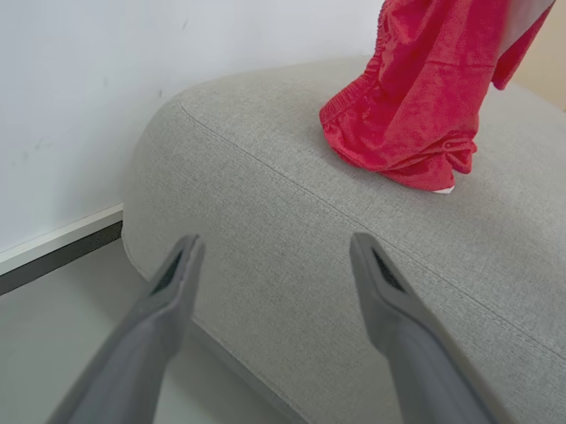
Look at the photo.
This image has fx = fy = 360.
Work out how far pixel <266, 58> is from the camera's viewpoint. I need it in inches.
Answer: 27.9 inches.
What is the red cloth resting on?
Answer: The red cloth is on the grey upholstered surface.
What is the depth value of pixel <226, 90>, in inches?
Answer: 15.6 inches.
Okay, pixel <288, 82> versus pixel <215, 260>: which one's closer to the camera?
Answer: Pixel <215, 260>.
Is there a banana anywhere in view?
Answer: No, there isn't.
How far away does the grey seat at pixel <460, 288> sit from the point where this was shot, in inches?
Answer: 11.1 inches.
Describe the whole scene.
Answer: A large grey upholstered piece of furniture with a rounded end stands near a white wall, with a red fabric item on top of it. The floor is a smooth grey-green, and a pale and dark strip runs along the bottom of the wall. Two blurry dark gripper fingers reach in from the bottom of the view.
